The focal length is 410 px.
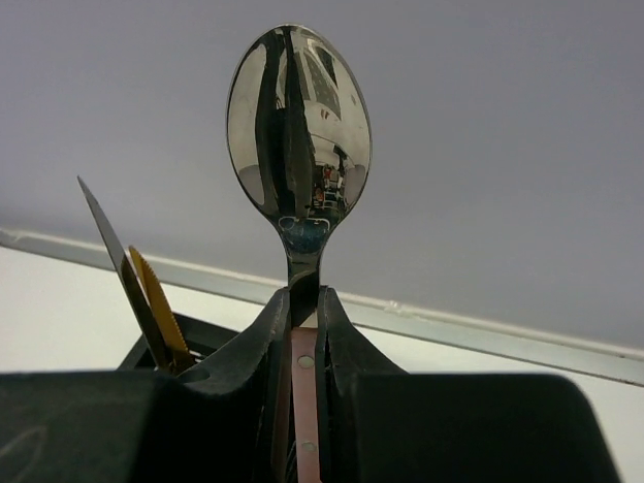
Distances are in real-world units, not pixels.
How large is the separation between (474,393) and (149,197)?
1.423 feet

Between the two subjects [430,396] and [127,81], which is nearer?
[430,396]

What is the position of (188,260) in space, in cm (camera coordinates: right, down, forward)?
(-15.9, 2.3, 48.6)

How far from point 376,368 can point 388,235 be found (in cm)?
26.6

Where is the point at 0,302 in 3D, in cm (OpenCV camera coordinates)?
(-38.2, 7.3, 47.9)

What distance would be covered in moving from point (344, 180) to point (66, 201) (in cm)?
47.2

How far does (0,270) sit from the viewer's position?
51.8 cm

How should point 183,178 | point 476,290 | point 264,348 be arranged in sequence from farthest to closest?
point 183,178 > point 476,290 > point 264,348

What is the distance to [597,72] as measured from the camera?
200mm

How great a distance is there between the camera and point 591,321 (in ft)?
1.072

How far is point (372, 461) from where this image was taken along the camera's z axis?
1.23 inches

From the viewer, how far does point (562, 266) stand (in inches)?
11.72

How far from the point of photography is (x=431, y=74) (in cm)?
22.8

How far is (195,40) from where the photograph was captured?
260 mm

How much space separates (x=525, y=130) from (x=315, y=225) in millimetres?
168

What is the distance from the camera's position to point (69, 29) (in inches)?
11.17

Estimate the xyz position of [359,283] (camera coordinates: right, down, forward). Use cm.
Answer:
(3.7, 4.1, 40.4)

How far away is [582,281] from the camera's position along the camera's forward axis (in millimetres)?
301

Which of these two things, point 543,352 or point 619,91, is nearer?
point 619,91

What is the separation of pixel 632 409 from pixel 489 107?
0.251 m

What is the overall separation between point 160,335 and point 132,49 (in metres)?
0.196

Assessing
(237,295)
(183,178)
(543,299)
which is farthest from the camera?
(237,295)

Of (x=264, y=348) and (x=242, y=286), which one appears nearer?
(x=264, y=348)
